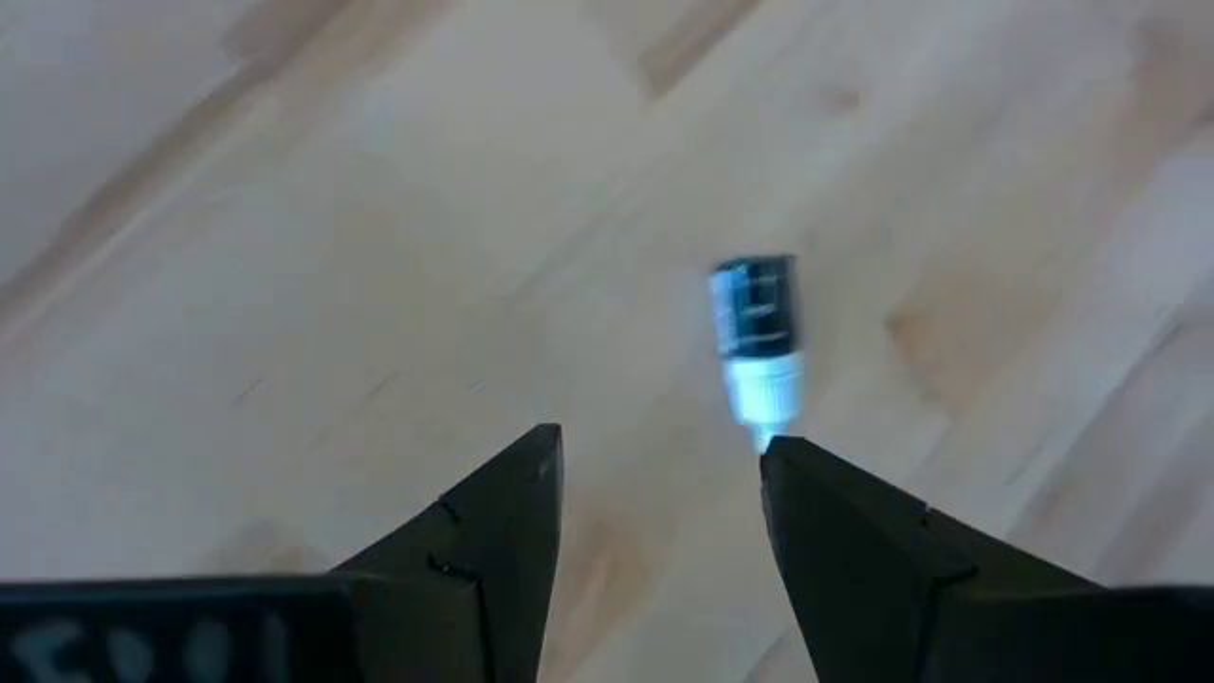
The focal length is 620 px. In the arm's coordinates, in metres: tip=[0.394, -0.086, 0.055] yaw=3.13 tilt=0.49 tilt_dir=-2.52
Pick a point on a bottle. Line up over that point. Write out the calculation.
Bottle: at (754, 325)
Going straight down, the gripper lands at: (584, 416)
Offset right in the image ≈ 0.037 m
Offset up in the image ≈ 0.021 m
Image right, in the arm's axes = (cos(yaw), sin(yaw)) = (cos(3.13), sin(3.13)) = (-1.000, 0.012)
Image up, in the arm's axes = (-sin(yaw), cos(yaw)) = (-0.012, -1.000)
Move = offset right * image right + offset up * image up = 0.037 * (-1.000, 0.012) + 0.021 * (-0.012, -1.000) = (-0.037, -0.021) m
New position = tip + move = (0.394, -0.086) + (-0.037, -0.021) = (0.357, -0.107) m
Distance to move = sqrt((-0.037)^2 + (-0.021)^2) = 0.043 m
Lined up before the move (within 0.02 m)? 0.043 >= 0.02, so no
